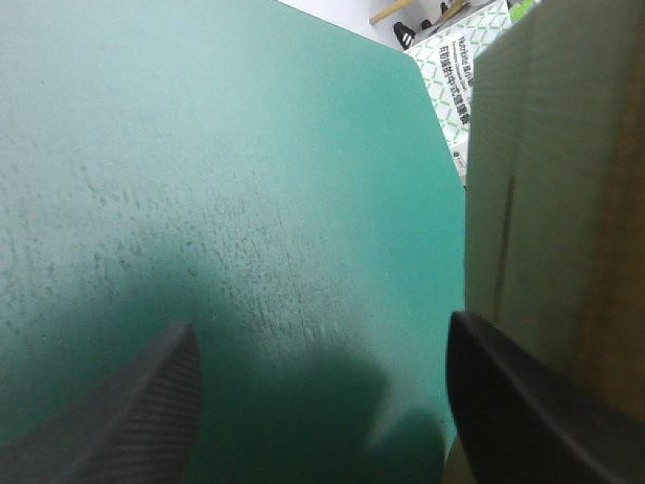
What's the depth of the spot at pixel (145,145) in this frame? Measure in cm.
45 centimeters
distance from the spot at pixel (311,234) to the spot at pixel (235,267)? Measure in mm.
121 millimeters
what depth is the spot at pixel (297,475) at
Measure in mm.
444 millimeters
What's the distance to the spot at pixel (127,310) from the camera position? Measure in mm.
382 millimeters
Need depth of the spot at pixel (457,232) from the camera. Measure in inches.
34 inches
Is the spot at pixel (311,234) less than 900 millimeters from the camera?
yes
